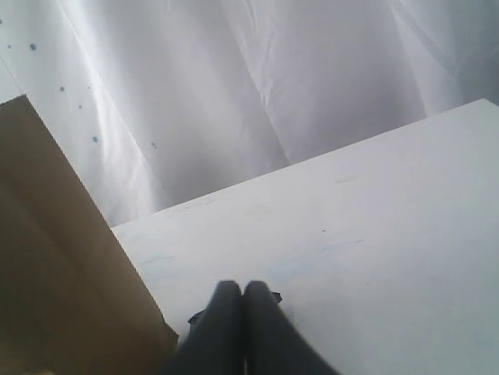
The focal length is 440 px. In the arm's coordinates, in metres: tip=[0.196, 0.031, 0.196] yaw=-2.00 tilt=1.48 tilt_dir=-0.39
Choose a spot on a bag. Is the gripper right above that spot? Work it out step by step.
Bag: at (28, 271)
Where the gripper would land: below the picture
Gap right in the picture ≈ -0.162 m
Gap up in the picture ≈ 0.156 m
Picture right, in the arm's axes = (cos(yaw), sin(yaw)) = (cos(-2.00), sin(-2.00)) = (-0.416, -0.909)
Picture up, in the arm's axes = (-sin(yaw), cos(yaw)) = (0.909, -0.416)
Move = gap right * picture right + gap up * picture up = -0.162 * (-0.416, -0.909) + 0.156 * (0.909, -0.416) = (0.209, 0.082) m
New position = tip + move = (0.196, 0.031) + (0.209, 0.082) = (0.405, 0.113) m
Distance to move = sqrt(0.209^2 + 0.082^2) = 0.225 m
Lined up (within 0.02 m)? 0.225 >= 0.02, so no
